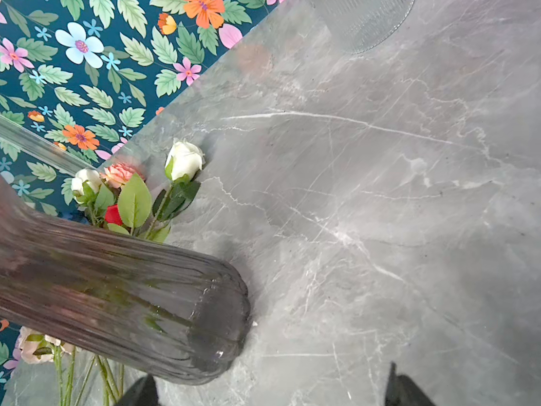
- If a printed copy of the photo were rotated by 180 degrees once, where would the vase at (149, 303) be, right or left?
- Right
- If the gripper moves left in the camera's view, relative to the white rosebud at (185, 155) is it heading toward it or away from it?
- Toward it
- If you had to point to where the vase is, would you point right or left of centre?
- Left
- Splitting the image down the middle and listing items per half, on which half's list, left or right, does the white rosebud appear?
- Left
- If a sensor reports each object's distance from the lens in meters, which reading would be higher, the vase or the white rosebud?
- The white rosebud
